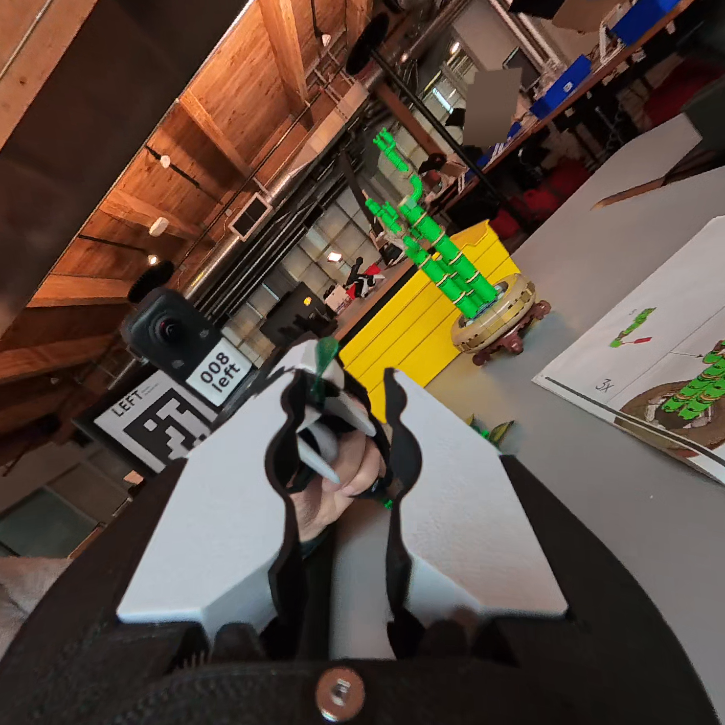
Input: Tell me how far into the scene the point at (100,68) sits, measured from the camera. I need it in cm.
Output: 258.6 cm, roughly.
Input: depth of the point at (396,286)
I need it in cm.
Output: Roughly 183.2 cm.
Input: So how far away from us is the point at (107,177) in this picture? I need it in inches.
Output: It's about 105.8 in away.
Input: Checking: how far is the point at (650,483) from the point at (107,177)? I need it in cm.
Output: I get 327.4 cm.
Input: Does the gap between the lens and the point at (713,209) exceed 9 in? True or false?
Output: True
